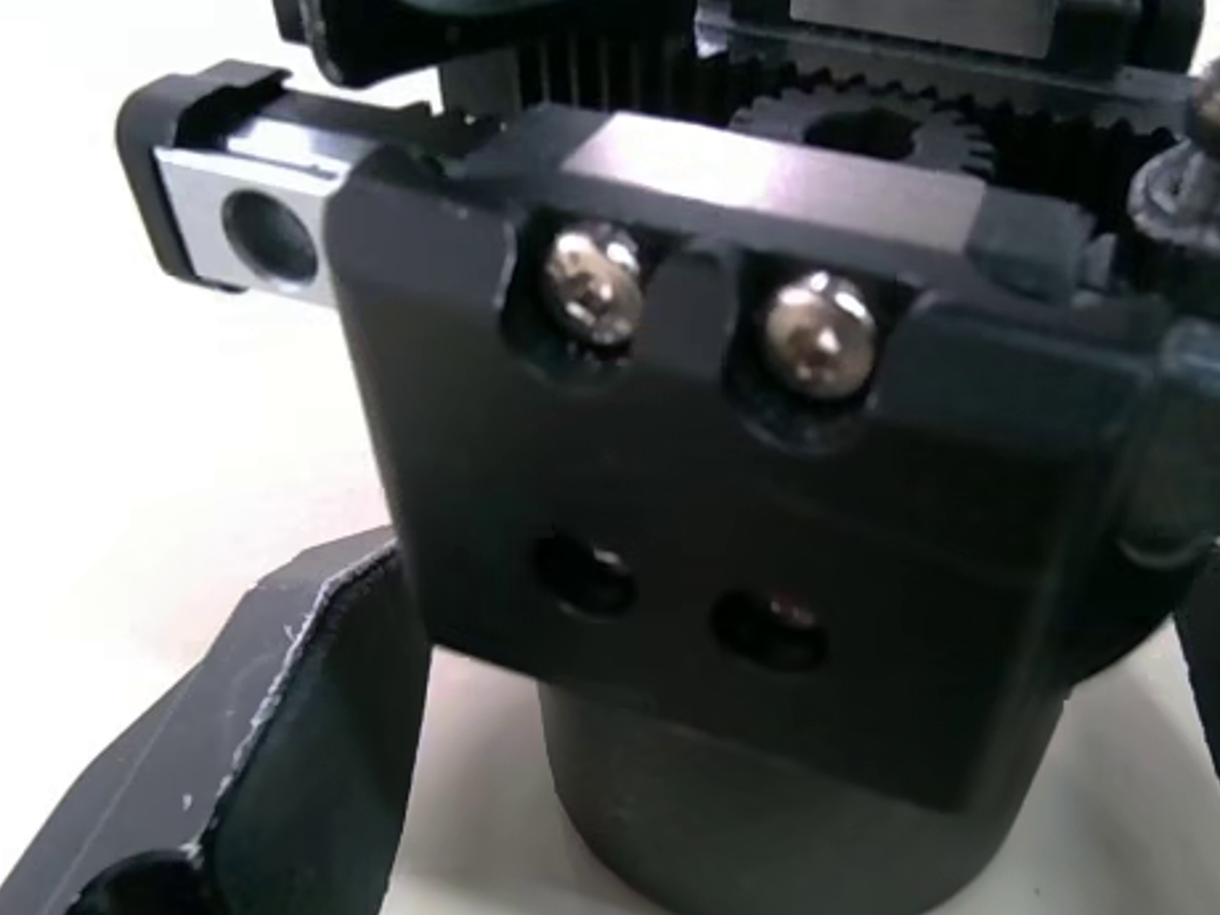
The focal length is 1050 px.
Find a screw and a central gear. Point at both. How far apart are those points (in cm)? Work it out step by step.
Screw: pixel (592, 277), depth ≈ 4.9 cm
Central gear: pixel (868, 123), depth ≈ 6.5 cm
Gap across the image ≈ 2.0 cm
Depth gap = 6.5 − 4.9 = 1.6 cm
Distance = √(gap across the image² + depth gap²) = √(2.0² + 1.6²) = 2.6 cm
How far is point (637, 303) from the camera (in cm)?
4.9
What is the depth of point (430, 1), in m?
0.06
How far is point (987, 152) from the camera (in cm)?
6.2
